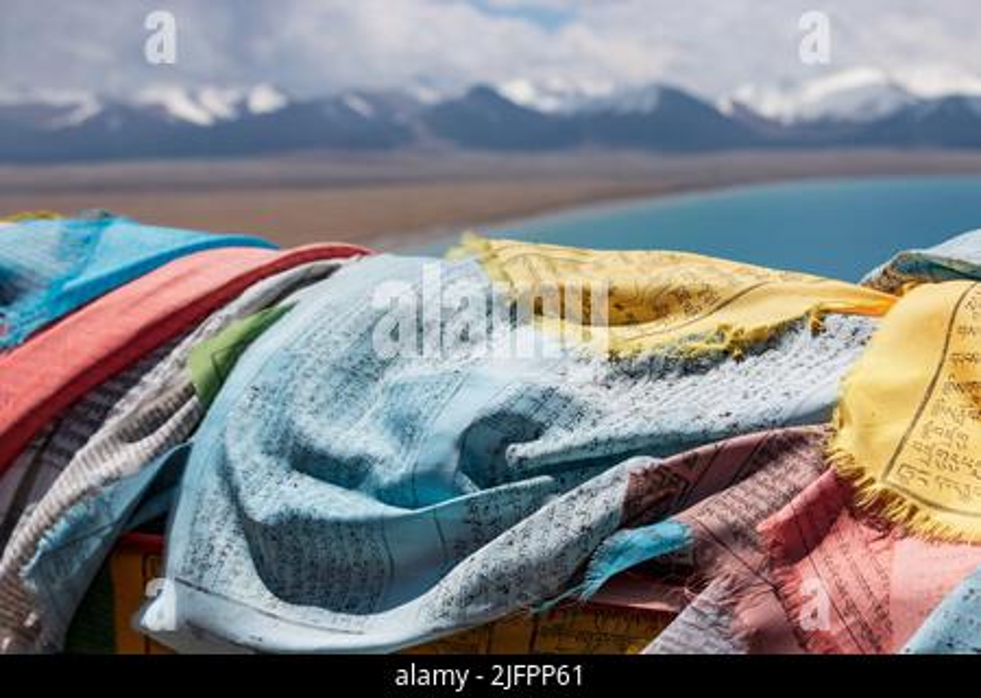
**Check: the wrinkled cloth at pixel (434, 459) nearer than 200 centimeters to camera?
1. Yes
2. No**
1. Yes

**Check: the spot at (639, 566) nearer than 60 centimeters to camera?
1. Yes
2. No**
2. No

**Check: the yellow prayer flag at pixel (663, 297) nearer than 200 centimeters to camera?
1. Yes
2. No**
1. Yes

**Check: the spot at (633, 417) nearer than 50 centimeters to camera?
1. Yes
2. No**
2. No

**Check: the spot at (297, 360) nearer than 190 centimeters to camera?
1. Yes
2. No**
1. Yes

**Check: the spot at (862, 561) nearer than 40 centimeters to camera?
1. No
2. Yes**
1. No

